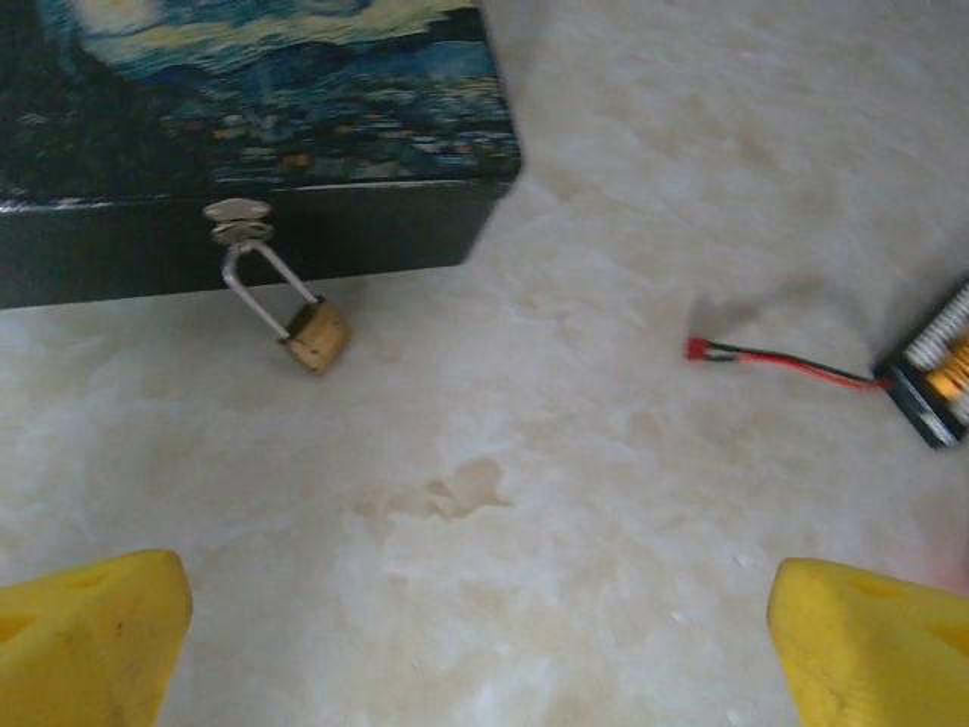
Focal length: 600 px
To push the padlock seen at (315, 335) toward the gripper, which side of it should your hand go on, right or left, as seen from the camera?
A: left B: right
A
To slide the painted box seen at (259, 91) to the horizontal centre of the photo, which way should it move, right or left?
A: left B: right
B
